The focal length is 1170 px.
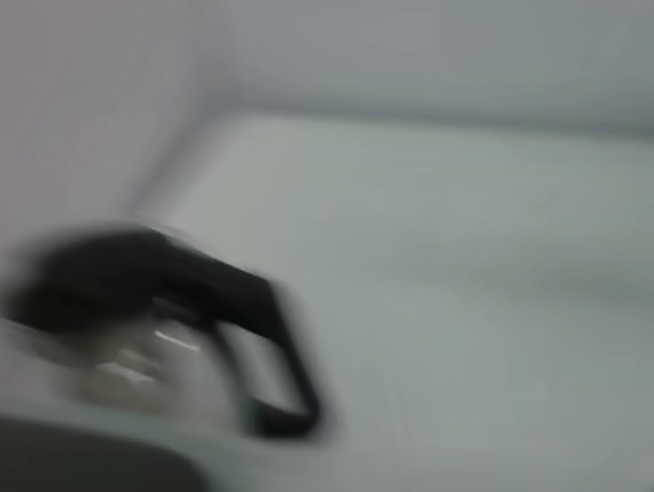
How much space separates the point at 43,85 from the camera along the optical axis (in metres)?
0.647

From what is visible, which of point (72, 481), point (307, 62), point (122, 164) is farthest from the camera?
point (307, 62)

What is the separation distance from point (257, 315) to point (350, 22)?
1.241ft

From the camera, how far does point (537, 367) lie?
0.622 m

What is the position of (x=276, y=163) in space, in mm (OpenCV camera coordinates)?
(-35, -58, 826)

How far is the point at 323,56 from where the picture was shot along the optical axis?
2.806ft

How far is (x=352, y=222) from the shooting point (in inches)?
29.74

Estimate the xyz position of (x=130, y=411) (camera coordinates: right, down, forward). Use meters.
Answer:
(-0.084, 0.072, 0.512)

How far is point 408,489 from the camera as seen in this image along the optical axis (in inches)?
21.83

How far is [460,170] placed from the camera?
798 millimetres

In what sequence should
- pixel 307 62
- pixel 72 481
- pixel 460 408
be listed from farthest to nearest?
pixel 307 62 > pixel 460 408 > pixel 72 481

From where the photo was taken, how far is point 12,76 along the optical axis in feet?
2.020

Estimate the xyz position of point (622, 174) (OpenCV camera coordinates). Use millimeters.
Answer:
(199, -49, 782)

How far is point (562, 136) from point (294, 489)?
14.96 inches

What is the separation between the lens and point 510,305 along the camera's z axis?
66.8 cm

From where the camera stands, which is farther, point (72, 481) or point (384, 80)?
point (384, 80)

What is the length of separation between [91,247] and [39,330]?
41mm

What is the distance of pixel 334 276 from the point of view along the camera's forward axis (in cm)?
70.6

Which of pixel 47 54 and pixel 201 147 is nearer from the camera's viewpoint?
pixel 47 54

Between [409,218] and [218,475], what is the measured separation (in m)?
0.465

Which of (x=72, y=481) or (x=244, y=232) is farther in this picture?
(x=244, y=232)

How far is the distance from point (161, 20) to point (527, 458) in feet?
1.276

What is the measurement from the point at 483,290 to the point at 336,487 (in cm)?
17.5
